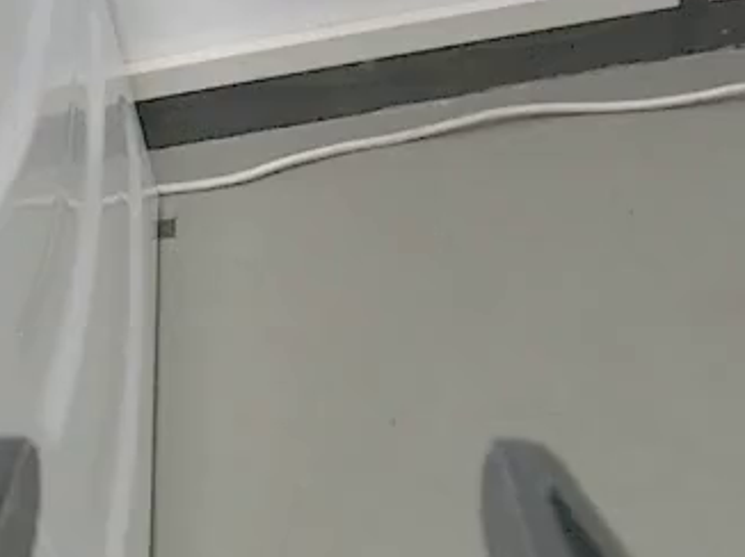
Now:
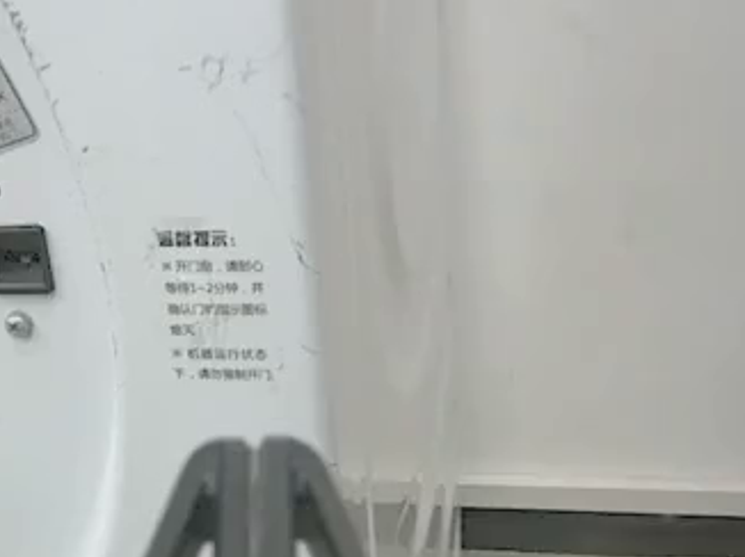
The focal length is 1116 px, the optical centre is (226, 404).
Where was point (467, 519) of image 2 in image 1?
[148, 113]
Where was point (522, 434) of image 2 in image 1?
out of view
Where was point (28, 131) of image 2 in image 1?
out of view
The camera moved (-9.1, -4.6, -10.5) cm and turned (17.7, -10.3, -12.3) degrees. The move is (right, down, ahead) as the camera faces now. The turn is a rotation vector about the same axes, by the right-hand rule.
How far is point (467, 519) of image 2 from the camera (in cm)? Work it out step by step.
Same point in image 1: (148, 113)
Lens distortion: small
Corrected for the turn = (148, 113) rotated by (-17.7, 10.3, 12.3) degrees = (374, 474)
Disparity in x = 374 - 467 = -93 px
Pixels from centre = 374 - 226 = 148 px
Depth = (focal length × move right - pixels from centre × move ahead) / disparity = (1116 × (-9.1) - 148 × (-10.5)) / (-93) = (-10155.6 - (-1554)) / (-93) = -8601.6 / (-93) = 92.5 cm
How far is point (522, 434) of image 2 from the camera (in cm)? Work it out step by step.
Same point in image 1: out of view, so can't triangulate
Estimated depth ≈ 89.9 cm
